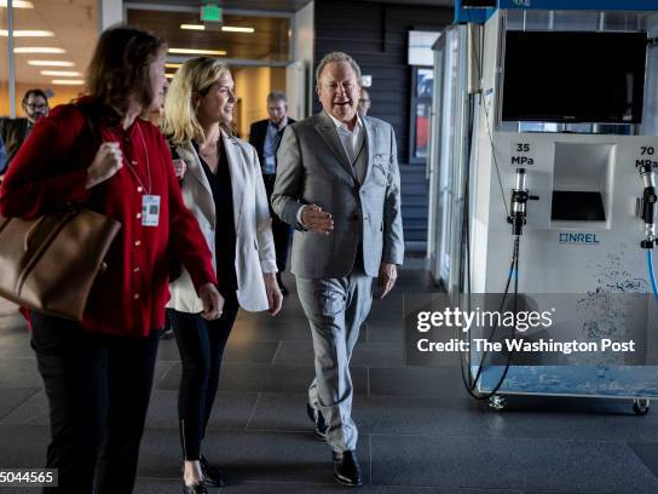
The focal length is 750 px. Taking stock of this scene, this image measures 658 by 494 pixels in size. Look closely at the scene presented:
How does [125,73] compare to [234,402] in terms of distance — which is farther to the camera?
[234,402]

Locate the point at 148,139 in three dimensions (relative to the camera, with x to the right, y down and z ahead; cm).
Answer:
(-48, -28, 200)

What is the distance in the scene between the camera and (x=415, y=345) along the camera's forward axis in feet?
16.6

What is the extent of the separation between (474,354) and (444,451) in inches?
31.3

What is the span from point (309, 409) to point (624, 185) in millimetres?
1832

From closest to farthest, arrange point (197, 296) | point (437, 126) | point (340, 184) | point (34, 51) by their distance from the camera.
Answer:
point (197, 296) → point (340, 184) → point (437, 126) → point (34, 51)

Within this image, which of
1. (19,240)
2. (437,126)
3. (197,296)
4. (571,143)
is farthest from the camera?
(437,126)

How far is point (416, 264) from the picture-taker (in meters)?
8.52

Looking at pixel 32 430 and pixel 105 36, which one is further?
pixel 32 430

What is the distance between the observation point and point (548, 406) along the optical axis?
380cm

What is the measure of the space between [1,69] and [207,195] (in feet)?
24.5

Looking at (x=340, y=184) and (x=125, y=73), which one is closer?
(x=125, y=73)

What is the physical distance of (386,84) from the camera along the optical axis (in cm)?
974

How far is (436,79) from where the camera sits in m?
7.24

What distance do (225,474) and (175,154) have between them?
1.26 m

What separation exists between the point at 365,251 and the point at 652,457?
5.00 feet

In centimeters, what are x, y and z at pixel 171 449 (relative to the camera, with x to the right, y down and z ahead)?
(-66, 84, 312)

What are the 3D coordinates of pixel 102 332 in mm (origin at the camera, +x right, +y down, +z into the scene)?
(-558, 210, 1852)

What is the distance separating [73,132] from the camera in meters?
1.79

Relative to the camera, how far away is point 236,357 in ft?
15.1

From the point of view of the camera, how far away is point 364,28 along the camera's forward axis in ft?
31.4

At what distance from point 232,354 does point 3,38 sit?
613cm

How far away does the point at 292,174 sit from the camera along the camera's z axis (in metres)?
2.91
